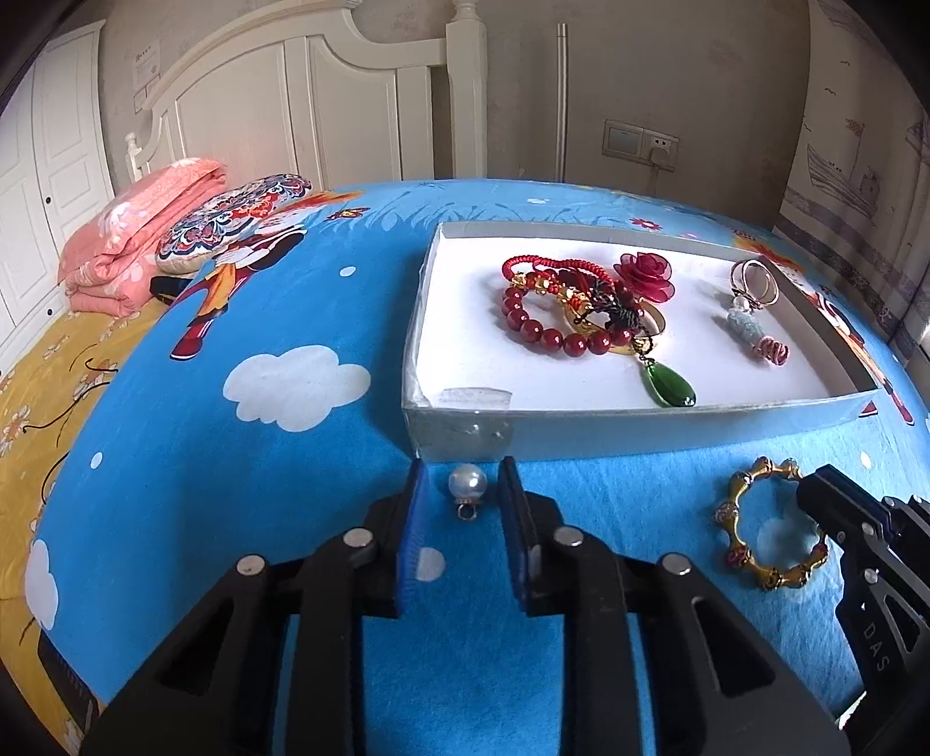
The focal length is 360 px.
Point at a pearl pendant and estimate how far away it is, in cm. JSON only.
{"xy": [467, 484], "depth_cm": 12.0}
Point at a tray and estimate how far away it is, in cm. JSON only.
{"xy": [582, 434], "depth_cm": 12.1}
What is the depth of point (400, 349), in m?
0.187
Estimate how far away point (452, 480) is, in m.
0.122
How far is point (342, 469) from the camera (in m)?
0.136
